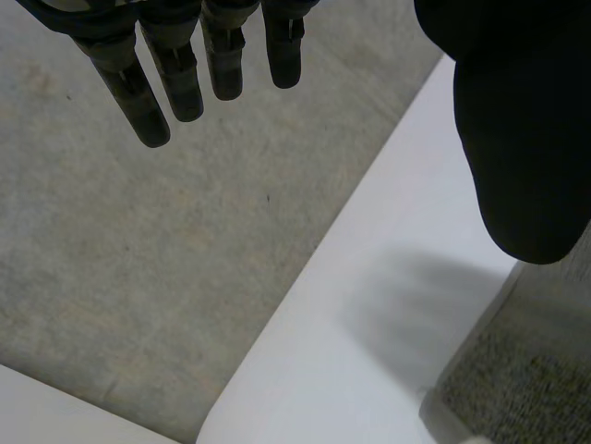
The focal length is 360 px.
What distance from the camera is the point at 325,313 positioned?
412mm

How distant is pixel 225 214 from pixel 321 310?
18.7cm

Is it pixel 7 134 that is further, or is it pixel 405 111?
pixel 405 111

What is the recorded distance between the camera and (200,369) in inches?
20.31

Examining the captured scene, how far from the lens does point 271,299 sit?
528 millimetres

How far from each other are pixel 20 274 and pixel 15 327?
7.0cm

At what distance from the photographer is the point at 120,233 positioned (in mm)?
471

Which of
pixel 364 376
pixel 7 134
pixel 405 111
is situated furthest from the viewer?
pixel 405 111

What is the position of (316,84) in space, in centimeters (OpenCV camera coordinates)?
(2.8, -19.8, 50.9)

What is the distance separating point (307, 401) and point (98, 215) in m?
0.34

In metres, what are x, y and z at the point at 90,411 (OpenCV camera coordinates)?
(-0.263, 0.238, 0.460)

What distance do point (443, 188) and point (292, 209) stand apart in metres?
0.23

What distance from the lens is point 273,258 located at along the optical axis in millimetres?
523

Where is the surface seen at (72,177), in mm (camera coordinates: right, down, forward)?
(-280, -60, 450)

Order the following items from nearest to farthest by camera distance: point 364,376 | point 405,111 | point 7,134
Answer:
point 364,376, point 7,134, point 405,111

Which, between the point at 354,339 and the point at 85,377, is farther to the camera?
the point at 85,377

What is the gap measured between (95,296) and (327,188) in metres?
0.35

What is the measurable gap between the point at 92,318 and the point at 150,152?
0.23 m

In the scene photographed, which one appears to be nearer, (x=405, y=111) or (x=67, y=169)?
(x=67, y=169)

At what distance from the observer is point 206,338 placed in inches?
20.19

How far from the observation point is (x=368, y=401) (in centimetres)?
28.5

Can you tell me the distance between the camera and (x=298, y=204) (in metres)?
0.52

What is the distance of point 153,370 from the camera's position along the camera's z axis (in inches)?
19.71
